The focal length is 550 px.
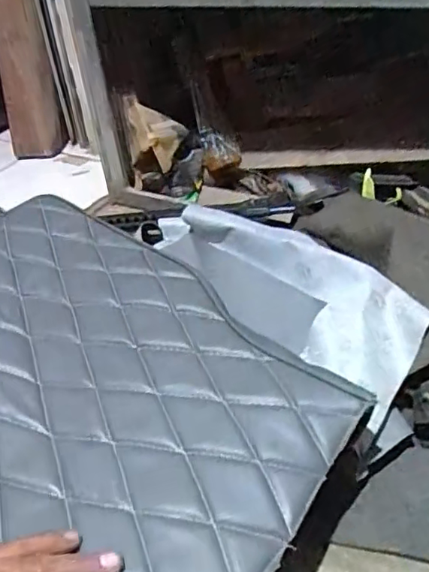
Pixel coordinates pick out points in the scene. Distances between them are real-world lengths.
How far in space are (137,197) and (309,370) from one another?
1.885 ft

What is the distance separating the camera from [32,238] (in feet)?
2.17

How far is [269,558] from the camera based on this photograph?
39.8 cm

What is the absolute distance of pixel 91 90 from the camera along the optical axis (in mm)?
1031

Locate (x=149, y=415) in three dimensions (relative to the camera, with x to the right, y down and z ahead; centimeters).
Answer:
(-5.6, 10.9, 48.3)

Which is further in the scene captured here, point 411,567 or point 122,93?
point 122,93

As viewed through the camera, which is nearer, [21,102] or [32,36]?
[32,36]

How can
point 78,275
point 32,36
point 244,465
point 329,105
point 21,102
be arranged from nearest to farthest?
1. point 244,465
2. point 78,275
3. point 329,105
4. point 32,36
5. point 21,102

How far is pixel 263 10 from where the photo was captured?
0.72 m

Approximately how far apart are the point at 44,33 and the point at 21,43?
0.09m

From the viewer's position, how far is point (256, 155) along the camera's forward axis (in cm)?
93.9

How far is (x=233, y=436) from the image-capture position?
0.46 m

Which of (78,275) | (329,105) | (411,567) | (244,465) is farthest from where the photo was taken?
(329,105)

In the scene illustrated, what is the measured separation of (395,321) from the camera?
1.897ft

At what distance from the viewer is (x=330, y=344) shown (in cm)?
58.4

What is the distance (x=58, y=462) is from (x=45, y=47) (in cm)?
90.9

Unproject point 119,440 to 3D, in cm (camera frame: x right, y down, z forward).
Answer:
(-7.9, 12.7, 47.1)

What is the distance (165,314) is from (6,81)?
86.7 cm

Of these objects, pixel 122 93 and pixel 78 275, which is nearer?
pixel 78 275

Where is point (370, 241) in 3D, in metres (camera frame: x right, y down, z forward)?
(0.197, -0.058, 0.711)

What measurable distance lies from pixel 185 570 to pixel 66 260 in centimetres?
36.7

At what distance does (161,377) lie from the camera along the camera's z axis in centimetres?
51.1

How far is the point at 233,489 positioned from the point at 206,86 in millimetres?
699
